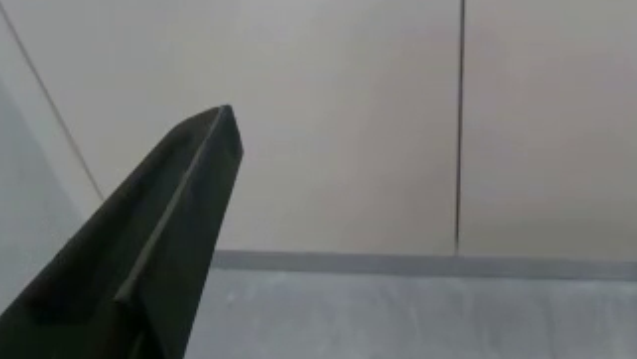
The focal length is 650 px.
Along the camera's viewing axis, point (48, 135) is 71 centimetres out.
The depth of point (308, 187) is 71 centimetres.
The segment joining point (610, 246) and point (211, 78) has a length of 47 centimetres.
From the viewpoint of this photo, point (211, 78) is 62 centimetres away.
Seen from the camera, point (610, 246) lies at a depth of 69 centimetres.
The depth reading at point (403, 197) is 69 centimetres.
